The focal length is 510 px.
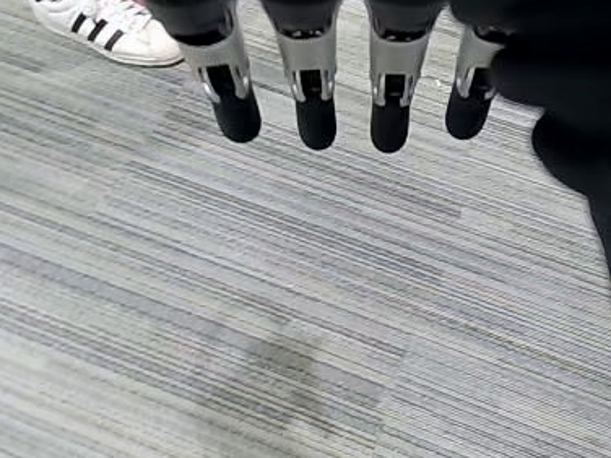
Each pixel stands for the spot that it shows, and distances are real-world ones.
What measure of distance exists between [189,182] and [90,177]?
5.01 inches

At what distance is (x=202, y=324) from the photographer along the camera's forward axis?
2.076 feet

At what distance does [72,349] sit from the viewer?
620mm

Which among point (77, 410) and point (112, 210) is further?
point (112, 210)

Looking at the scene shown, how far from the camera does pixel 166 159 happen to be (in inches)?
29.82

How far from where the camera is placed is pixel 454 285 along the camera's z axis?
655 mm

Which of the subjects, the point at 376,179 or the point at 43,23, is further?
the point at 43,23

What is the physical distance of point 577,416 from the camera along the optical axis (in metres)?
0.56

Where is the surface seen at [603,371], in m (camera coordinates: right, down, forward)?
(0.378, 0.181, 0.591)

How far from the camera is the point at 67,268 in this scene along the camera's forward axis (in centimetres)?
67.2

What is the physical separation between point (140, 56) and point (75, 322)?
17.19 inches

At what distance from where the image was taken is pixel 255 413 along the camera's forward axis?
1.897 feet

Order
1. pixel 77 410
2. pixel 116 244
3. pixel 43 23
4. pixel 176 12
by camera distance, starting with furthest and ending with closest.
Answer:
pixel 43 23 → pixel 116 244 → pixel 77 410 → pixel 176 12

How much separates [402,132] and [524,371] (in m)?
0.53

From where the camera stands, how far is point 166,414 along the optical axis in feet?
1.90

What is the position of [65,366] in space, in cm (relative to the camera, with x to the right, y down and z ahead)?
(-26.2, 15.5, 61.0)

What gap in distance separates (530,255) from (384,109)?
0.60 meters

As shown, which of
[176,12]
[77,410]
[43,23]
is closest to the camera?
[176,12]

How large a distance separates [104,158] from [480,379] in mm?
584

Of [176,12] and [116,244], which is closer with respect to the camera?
[176,12]

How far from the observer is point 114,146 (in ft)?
2.52

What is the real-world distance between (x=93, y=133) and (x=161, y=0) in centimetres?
75.0

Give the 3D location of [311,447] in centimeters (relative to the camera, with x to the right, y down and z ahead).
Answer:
(0.7, 24.3, 55.8)
